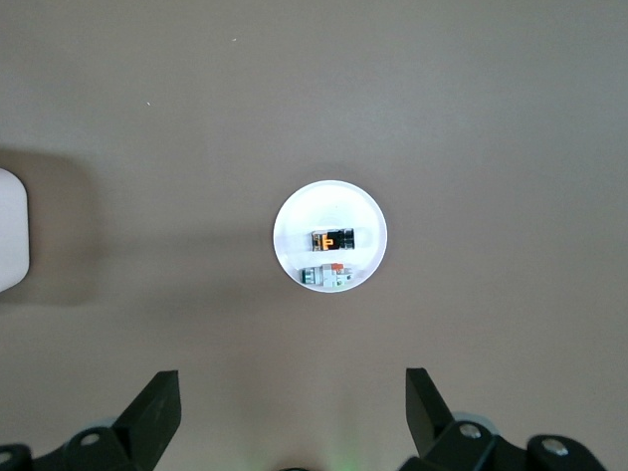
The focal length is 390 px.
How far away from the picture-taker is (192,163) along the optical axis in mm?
624

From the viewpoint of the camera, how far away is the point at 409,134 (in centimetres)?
61.6

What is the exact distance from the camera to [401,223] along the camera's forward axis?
25.20 inches

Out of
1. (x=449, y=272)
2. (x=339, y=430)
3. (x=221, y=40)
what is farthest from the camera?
(x=339, y=430)

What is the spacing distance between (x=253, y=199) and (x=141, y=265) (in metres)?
0.222

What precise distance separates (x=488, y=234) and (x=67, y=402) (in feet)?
2.633

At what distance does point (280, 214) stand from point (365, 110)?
8.46 inches

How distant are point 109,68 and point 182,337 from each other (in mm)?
454

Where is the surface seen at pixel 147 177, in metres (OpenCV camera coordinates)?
(-0.271, -0.094, 0.628)

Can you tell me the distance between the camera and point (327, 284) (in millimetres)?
621

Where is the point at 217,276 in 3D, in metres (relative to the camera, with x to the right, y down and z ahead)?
(-0.164, 0.069, 0.655)

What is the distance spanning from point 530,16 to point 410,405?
67.1cm

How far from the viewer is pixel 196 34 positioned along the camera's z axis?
23.26 inches

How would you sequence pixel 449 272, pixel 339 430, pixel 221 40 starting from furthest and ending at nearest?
pixel 339 430 → pixel 449 272 → pixel 221 40

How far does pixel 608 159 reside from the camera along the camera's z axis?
24.48 inches

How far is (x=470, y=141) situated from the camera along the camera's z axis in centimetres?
61.8

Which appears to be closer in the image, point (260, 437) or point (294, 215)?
point (294, 215)

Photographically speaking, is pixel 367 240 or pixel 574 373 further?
pixel 574 373

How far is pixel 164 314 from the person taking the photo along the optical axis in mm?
666

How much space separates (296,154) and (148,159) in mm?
238

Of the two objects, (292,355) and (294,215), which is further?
(292,355)

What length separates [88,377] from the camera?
2.252 ft

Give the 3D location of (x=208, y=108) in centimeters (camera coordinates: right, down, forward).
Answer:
(-16.7, -20.2, 60.9)
